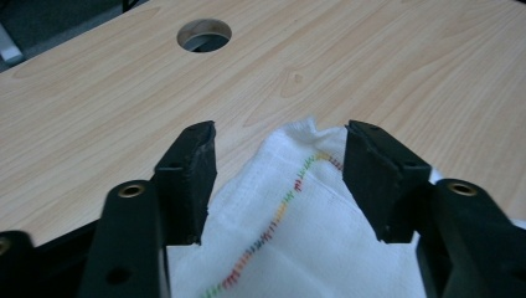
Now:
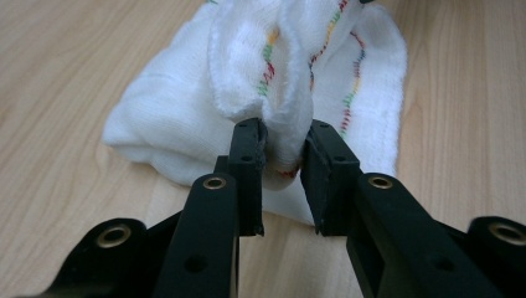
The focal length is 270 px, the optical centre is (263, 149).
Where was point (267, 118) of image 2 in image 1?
moved
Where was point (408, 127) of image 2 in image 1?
out of view
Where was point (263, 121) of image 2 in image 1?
moved
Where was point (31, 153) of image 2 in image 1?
out of view
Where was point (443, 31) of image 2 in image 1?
out of view
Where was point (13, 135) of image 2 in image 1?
out of view
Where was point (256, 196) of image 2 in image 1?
on the gripper
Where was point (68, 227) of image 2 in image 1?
out of view
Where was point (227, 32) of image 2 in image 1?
moved
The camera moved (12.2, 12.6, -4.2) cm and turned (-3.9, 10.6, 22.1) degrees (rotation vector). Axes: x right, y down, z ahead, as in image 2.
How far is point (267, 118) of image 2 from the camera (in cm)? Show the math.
Match in image 1: it moved, so can't triangulate
Estimated depth ≈ 9.0 cm
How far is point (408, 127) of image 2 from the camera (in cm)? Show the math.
Match in image 1: out of view, so can't triangulate
Estimated depth ≈ 15.0 cm
